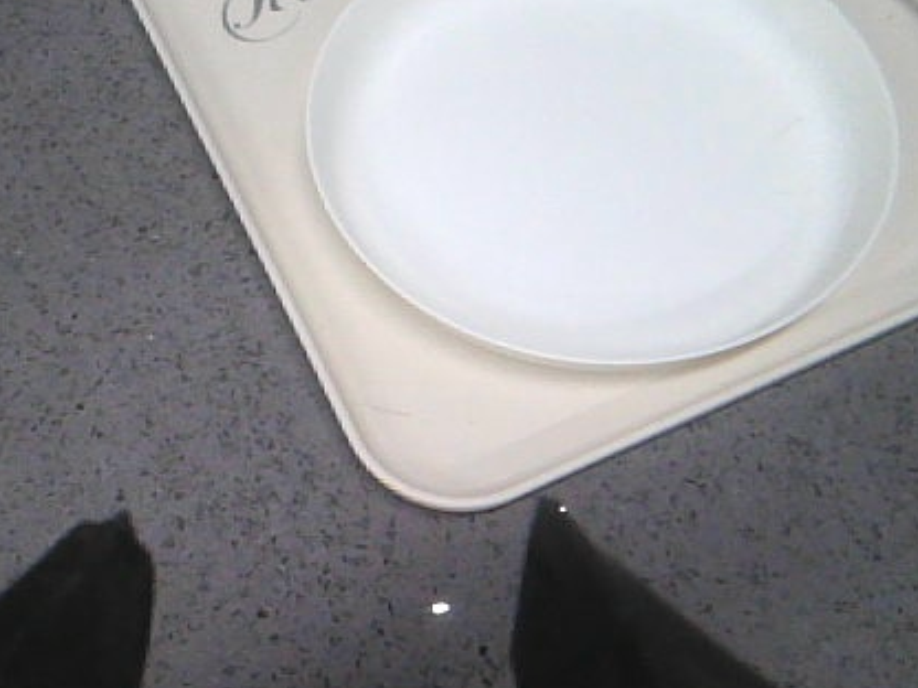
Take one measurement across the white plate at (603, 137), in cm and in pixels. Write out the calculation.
Real size ≈ 18.4 cm
Edges: (307, 136), (894, 136)
Apparent size = 894 - 307 = 587 px
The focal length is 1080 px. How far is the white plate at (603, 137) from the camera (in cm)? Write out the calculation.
Distance = focal length · real size / apparent size = 1080 · 18.4 / 587 = 33.9 cm
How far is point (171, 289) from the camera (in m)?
0.346
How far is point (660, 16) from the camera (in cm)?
38.6
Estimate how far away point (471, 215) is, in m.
0.350
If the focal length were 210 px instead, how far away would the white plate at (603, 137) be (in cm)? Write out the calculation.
Distance = focal length · real size / apparent size = 210 · 18.4 / 587 = 6.6 cm
